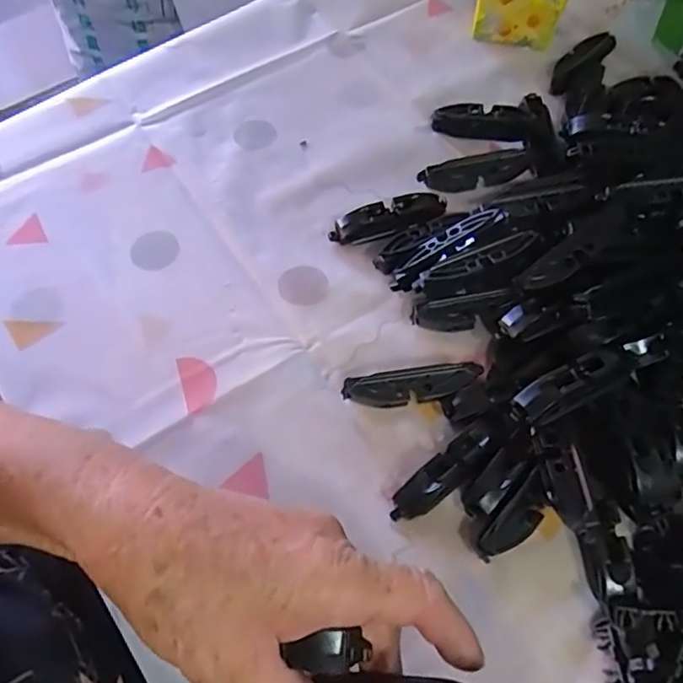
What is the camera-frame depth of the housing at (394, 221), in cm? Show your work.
Edges: (327, 235), (446, 203)
Real size across the line of sight ≈ 8.4 cm
Size in pixels = √((446 − 327)² + (235 − 203)²) = 123 px
Focal length ≈ 600 px
Distance from the camera = focal length × real size / size in pixels = 600 × 8.4 / 123 = 41.0 cm
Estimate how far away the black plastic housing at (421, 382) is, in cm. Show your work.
Edges: (341, 393), (482, 372)
Real size across the line of sight ≈ 8.3 cm
Size in pixels = √((482 − 341)² + (393 − 372)²) = 143 px
Distance from the camera = focal length × real size / size in pixels = 600 × 8.3 / 143 = 34.8 cm
